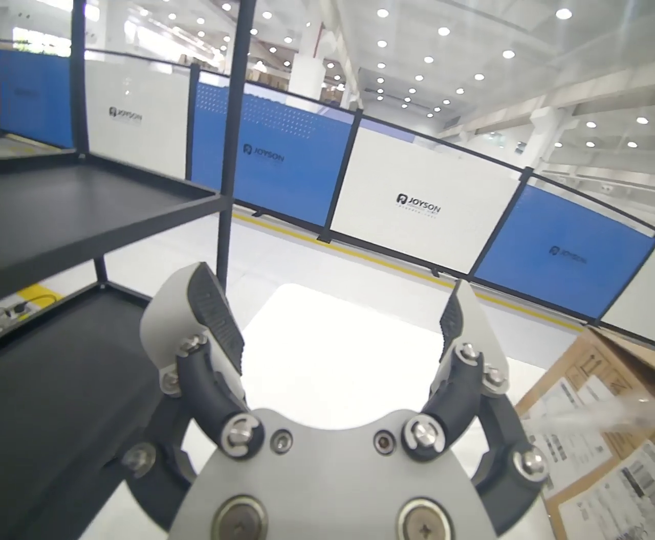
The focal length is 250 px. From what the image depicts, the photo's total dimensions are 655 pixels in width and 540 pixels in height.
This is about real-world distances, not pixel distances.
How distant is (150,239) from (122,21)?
3.815 metres

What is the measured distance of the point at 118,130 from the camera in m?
2.262

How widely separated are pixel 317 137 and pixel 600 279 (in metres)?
3.097

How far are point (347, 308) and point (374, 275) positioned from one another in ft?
5.709

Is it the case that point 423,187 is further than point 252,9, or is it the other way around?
point 423,187

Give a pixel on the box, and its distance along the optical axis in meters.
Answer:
(587,408), 0.228 meters

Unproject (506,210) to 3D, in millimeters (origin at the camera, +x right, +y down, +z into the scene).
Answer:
(1567, -543, 2171)

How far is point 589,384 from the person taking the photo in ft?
0.779

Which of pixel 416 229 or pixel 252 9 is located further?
pixel 416 229

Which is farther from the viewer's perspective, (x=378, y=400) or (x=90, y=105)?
(x=90, y=105)

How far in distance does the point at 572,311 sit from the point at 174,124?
4.441 m

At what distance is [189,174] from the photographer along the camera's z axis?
241.3 cm

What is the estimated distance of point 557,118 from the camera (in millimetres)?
3500

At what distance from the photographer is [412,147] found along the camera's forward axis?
6.822ft

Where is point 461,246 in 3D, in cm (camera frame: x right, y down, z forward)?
(124.6, -23.4, 238.0)

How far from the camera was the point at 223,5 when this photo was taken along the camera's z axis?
3.395 m

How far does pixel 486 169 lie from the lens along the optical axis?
205.8 cm

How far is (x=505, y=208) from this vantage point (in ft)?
7.101
